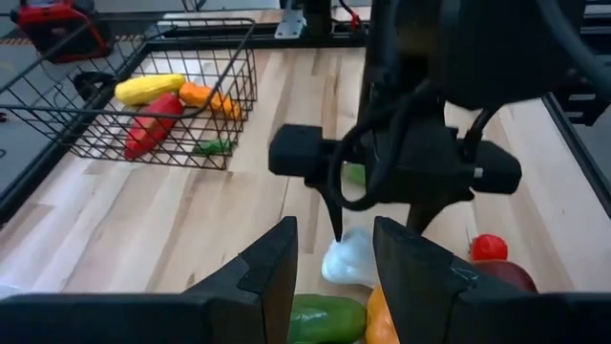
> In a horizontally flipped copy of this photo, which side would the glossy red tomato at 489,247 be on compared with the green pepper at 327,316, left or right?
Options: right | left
left
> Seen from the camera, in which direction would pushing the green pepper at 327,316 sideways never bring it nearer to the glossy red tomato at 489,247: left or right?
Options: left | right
left
